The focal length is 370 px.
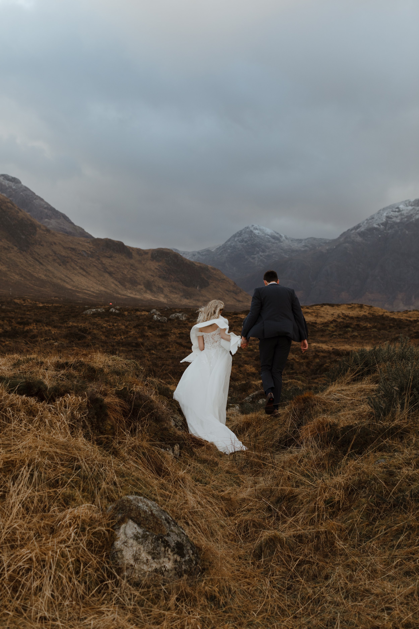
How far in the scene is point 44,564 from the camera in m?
1.80

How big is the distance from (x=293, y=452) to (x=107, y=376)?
2.25 metres

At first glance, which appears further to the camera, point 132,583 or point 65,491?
point 65,491

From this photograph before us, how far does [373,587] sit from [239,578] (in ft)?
2.29

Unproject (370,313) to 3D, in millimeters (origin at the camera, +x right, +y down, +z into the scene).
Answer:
(15474, -121, 35531)

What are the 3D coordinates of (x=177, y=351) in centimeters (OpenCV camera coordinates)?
(-150, 173, 1728)

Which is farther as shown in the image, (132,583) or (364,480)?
(364,480)

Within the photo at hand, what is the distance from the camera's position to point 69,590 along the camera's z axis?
1.73 m

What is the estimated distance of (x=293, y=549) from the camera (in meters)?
2.33

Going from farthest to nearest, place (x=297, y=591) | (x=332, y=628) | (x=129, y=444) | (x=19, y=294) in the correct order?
(x=19, y=294) > (x=129, y=444) > (x=297, y=591) > (x=332, y=628)

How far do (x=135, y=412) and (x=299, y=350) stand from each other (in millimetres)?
16815

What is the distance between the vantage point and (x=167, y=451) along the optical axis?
11.3 ft

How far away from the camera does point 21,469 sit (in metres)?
2.23

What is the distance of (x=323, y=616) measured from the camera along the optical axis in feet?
5.81

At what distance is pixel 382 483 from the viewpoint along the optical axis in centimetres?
260

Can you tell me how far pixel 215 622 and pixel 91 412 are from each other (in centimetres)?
188

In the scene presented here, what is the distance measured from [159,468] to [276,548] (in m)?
1.14

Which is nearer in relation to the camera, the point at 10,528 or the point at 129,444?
the point at 10,528

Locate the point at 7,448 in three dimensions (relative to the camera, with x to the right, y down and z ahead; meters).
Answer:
(-1.30, 0.86, 2.39)

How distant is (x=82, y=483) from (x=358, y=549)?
5.60ft

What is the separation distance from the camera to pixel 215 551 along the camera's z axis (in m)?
2.20

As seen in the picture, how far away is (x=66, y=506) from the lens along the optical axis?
2141 mm

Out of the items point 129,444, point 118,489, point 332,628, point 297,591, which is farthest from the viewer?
point 129,444
